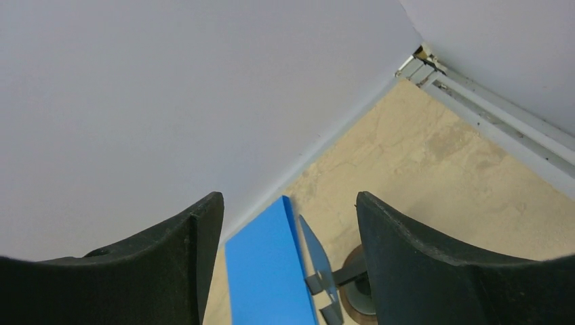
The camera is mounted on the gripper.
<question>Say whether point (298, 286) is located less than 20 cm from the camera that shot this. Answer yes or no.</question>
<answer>no</answer>
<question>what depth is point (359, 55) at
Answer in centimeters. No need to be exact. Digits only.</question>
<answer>46</answer>
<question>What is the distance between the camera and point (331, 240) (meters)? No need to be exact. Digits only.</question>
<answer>0.40</answer>
